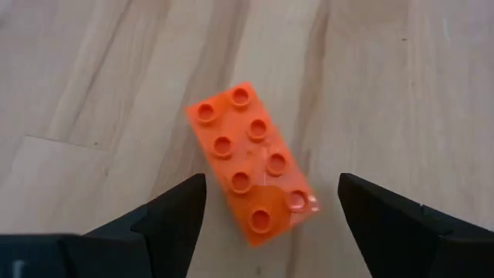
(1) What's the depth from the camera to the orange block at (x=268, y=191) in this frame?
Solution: 0.095 meters
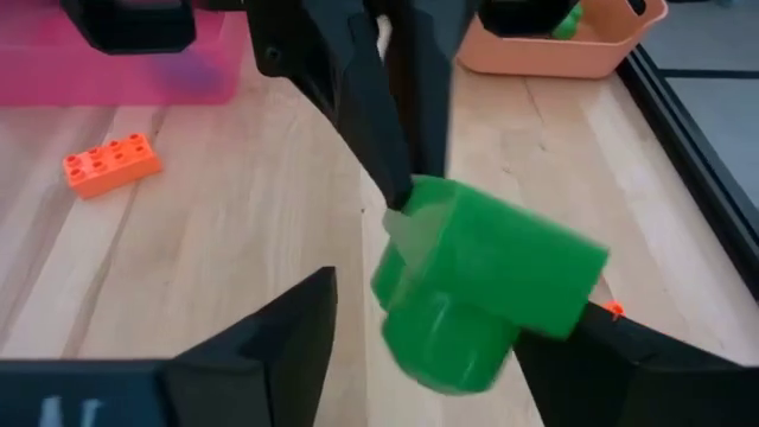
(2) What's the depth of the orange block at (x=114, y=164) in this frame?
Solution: 0.304 meters
